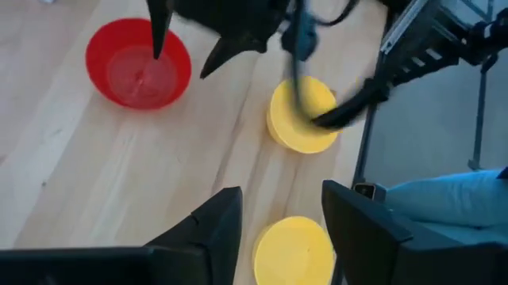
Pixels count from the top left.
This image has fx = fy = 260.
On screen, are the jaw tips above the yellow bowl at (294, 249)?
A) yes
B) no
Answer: A
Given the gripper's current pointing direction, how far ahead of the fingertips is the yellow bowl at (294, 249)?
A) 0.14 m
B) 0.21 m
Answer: B
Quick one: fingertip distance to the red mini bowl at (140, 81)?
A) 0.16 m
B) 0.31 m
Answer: B
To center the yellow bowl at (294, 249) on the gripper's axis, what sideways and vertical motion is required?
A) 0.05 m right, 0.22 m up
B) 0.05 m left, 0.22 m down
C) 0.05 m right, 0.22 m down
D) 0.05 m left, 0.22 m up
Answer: C
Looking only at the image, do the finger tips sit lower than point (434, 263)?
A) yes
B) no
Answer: B
